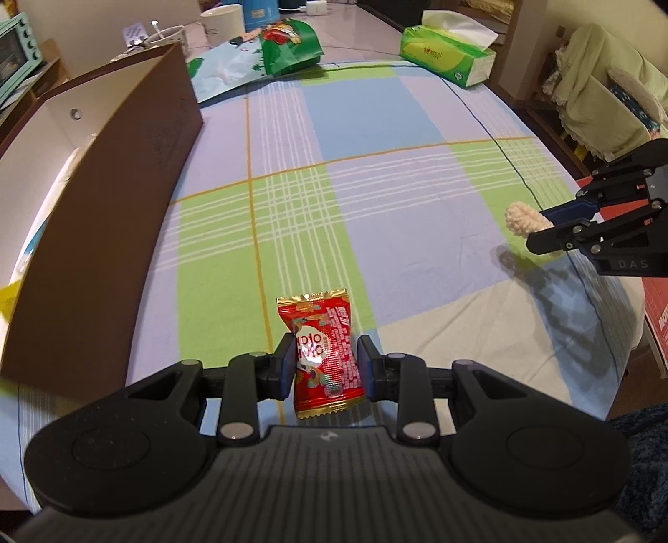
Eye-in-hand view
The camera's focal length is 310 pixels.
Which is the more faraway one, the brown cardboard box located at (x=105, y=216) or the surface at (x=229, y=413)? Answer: brown cardboard box located at (x=105, y=216)
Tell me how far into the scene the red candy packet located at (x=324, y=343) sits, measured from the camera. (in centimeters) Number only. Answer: 15.3
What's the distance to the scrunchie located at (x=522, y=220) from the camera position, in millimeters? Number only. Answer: 199
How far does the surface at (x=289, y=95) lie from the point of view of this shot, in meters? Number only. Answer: 0.366
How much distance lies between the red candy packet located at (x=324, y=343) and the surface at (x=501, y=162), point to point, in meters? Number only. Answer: 0.303
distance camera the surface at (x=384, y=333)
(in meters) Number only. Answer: 0.217
